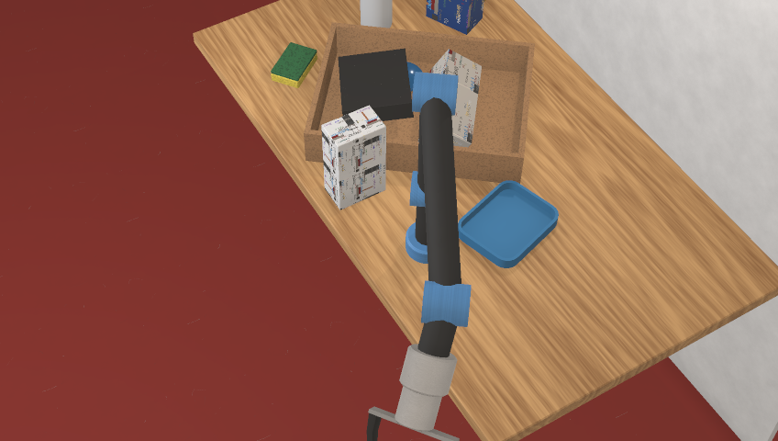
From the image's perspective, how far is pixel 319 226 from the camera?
3182 mm

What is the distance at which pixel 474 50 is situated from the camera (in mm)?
2339

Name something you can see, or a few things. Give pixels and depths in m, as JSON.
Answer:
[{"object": "sponge", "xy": [294, 65], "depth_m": 2.342}, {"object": "box", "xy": [354, 156], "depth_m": 2.058}]

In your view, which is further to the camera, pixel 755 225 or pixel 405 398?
pixel 755 225

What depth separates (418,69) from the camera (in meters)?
2.34

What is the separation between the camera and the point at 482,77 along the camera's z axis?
2359 millimetres

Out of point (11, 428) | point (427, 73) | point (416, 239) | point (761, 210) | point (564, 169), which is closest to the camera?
point (427, 73)

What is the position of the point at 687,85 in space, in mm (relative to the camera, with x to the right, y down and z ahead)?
(605, -272, 2417)

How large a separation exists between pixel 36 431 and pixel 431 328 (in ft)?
4.95

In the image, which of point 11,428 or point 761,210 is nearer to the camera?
point 761,210

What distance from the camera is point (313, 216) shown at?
3.20 meters

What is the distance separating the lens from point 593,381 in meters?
1.93

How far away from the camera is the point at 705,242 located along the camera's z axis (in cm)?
211.2

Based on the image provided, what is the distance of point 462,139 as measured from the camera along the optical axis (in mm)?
2161

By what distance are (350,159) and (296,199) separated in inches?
47.08

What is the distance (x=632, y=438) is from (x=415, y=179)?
115.3 cm

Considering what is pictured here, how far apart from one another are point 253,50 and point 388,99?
357mm

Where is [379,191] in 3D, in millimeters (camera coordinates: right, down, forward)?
(-18, -53, 2171)
